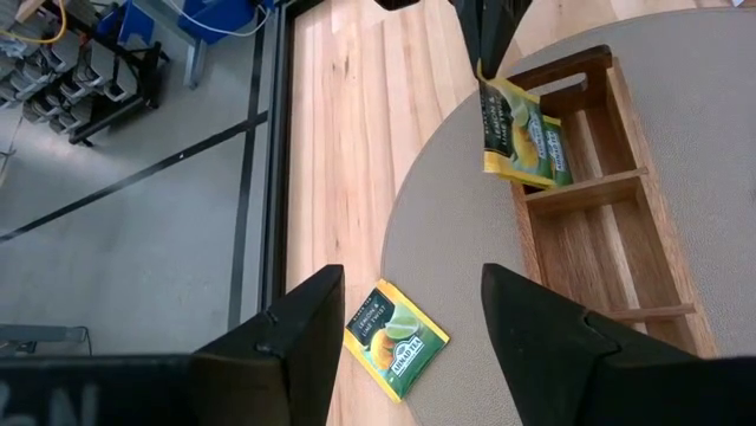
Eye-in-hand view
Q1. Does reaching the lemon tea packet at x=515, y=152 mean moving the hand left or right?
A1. right

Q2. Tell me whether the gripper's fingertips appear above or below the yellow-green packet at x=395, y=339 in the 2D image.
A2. above

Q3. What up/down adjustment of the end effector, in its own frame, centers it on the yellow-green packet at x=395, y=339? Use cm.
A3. down: 13.9 cm

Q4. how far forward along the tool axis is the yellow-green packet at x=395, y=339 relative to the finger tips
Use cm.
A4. 15.6 cm

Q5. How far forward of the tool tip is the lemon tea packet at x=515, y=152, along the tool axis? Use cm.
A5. 14.4 cm

